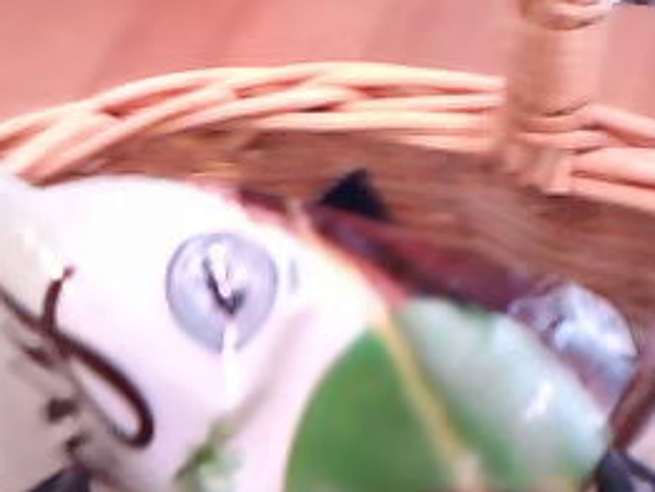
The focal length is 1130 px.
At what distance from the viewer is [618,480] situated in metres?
0.124

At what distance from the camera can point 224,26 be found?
41.8 centimetres

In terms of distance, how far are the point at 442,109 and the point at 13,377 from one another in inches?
4.20

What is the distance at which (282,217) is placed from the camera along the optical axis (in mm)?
128

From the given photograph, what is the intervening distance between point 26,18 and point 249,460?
13.91 inches

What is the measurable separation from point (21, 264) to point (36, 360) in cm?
1.1

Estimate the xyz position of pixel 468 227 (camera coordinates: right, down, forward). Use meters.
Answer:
(0.026, -0.004, 0.214)

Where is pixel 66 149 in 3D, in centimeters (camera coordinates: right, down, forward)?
(-5.0, -1.8, 21.6)

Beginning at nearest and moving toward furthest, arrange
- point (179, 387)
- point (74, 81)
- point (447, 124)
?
1. point (179, 387)
2. point (447, 124)
3. point (74, 81)

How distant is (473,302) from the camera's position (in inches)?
5.01

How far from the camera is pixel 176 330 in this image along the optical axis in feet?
0.384

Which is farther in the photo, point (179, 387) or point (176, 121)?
point (176, 121)

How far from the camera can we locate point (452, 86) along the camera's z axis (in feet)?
0.697

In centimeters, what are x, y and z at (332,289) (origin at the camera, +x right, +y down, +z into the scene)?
(0.1, 0.5, 12.1)

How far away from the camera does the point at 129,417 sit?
0.387 ft

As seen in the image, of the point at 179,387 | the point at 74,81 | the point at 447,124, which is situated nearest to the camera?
the point at 179,387

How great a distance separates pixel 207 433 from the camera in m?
0.117

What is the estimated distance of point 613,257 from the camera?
20.4 cm

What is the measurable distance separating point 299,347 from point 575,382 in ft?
0.107

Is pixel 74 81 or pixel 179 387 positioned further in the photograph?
pixel 74 81

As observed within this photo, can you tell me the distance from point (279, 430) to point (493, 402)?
0.076ft

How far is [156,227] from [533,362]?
4.4 centimetres
